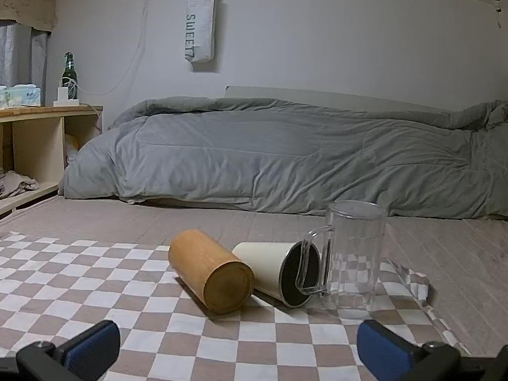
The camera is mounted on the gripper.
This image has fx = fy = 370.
The physical width of the wooden cup at (218, 277) comes out to 6.4 cm.
The checkered cloth at (267, 360) and the wooden cup at (218, 277) sit about 11.4 cm from each other.
The wooden cup at (218, 277) has a depth from the camera of 41.8 cm.
Relative to the camera, the grey duvet at (264, 155) sits at a depth of 119.6 cm.
